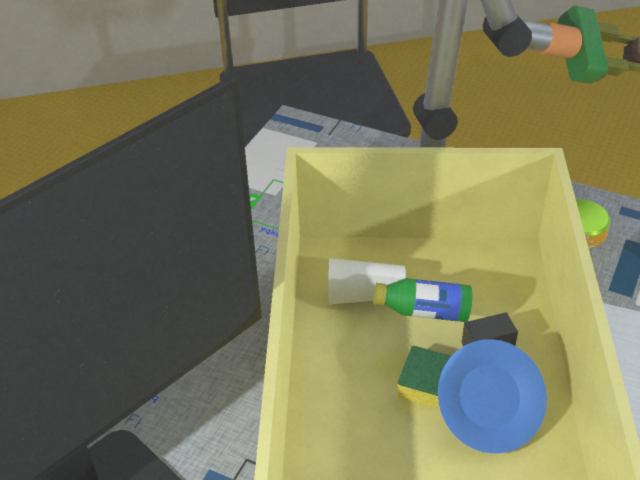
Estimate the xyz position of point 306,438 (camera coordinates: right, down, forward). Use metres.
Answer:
(-0.017, 0.254, 1.164)

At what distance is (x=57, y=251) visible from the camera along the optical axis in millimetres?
831

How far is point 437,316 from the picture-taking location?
4.022ft

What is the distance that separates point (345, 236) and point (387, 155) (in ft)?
0.567

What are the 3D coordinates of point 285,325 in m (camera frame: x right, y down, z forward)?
(-0.044, 0.109, 1.160)

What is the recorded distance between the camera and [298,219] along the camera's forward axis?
1.405m

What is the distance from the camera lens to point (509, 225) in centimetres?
141.0

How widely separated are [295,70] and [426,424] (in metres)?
1.513

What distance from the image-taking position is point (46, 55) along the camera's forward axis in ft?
10.417

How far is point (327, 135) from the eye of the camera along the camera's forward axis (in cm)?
164.0

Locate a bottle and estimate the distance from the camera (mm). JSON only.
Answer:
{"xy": [426, 299], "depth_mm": 1214}

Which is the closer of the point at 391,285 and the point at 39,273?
the point at 39,273

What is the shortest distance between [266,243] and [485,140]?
1.725m

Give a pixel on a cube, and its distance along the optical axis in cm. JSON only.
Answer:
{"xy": [632, 51], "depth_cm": 147.5}

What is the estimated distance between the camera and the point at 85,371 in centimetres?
94.0

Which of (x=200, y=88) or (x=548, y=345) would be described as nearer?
(x=548, y=345)

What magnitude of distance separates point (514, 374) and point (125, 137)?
60.7 centimetres

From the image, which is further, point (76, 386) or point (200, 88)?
point (200, 88)

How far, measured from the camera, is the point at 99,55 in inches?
126.86
